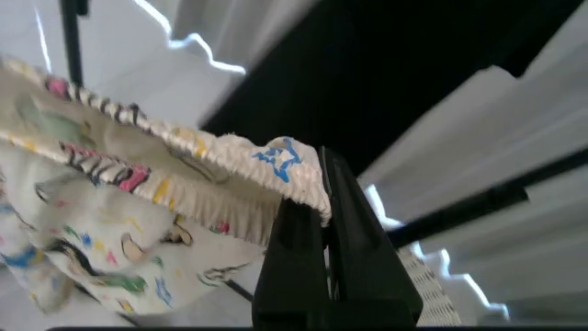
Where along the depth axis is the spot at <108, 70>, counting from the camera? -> From the lens, the spot at <108, 70> is about 96.6 cm away.
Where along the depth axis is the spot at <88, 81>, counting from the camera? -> From the lens, the spot at <88, 81> is about 91.9 cm away.
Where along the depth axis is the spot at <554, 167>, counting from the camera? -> From the lens, the spot at <554, 167> is about 34.9 cm away.
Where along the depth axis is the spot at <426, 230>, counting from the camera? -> From the lens, the spot at <426, 230> is about 47.7 cm away.
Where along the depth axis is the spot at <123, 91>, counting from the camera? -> From the lens, the spot at <123, 91> is about 95.8 cm away.
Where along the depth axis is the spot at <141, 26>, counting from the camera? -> From the lens, the spot at <141, 26> is about 108.8 cm away.
